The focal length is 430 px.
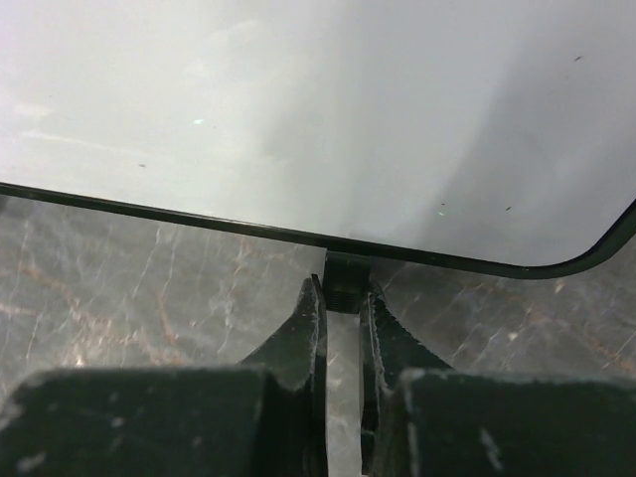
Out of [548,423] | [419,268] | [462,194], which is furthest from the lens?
[419,268]

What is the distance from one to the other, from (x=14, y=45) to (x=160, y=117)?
3.8cm

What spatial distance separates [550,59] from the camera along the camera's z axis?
99 mm

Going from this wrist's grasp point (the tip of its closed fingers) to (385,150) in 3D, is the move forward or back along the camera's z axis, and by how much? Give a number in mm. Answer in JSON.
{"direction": "back", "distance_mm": 29}

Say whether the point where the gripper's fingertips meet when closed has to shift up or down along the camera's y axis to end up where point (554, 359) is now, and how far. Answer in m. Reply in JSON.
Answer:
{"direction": "down", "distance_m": 0.027}

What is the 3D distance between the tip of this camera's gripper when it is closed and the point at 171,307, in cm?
7.0

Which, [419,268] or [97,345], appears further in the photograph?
[97,345]

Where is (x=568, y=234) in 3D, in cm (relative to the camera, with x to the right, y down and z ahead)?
(8.1, -0.1, 13.2)

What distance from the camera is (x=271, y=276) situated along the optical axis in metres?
0.161

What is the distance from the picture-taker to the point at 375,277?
15.4cm

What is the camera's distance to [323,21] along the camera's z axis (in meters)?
0.099

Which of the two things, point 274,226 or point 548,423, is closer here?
point 548,423

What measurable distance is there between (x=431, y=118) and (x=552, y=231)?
58mm

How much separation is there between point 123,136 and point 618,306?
170 millimetres

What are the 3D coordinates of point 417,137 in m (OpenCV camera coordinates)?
(0.027, -0.028, 0.116)

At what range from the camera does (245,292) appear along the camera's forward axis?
164mm

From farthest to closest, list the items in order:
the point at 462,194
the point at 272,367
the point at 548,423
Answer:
the point at 462,194
the point at 272,367
the point at 548,423

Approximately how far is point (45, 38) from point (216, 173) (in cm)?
5.2

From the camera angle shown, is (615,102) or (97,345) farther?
(97,345)

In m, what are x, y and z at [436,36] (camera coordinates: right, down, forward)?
(0.028, -0.047, 0.098)

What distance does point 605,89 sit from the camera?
0.102m

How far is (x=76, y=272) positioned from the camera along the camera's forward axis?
17.4 centimetres

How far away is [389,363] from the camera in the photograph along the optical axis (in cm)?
7.8

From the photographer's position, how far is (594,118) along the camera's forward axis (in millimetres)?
107

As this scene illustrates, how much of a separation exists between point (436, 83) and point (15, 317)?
7.27 inches

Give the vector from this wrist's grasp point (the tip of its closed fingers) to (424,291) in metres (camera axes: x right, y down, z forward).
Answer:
(0.028, 0.002, 0.003)

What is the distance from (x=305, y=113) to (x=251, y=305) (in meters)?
0.079
